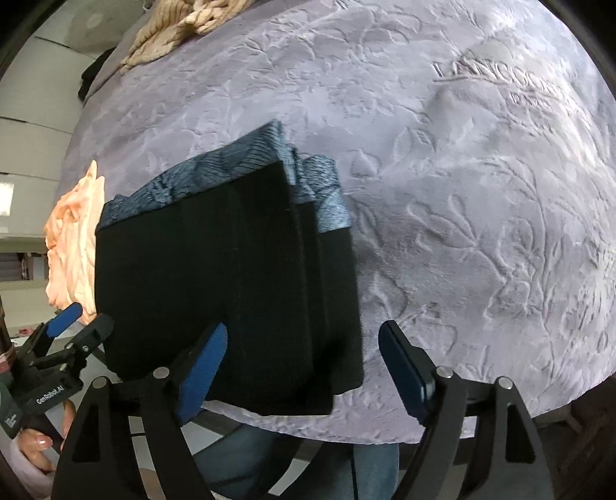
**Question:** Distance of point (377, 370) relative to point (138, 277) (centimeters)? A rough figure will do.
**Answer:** That's roughly 22 centimeters.

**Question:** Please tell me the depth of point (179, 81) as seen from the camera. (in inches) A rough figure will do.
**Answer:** Close to 10 inches.

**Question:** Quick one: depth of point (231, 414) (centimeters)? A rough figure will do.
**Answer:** The depth is 22 centimeters.

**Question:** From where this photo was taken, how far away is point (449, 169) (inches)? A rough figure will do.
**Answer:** About 5 inches from the camera.

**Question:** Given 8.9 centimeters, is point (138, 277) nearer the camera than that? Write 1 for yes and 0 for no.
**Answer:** 0

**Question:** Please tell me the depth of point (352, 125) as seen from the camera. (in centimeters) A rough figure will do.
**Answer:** Approximately 17 centimeters.

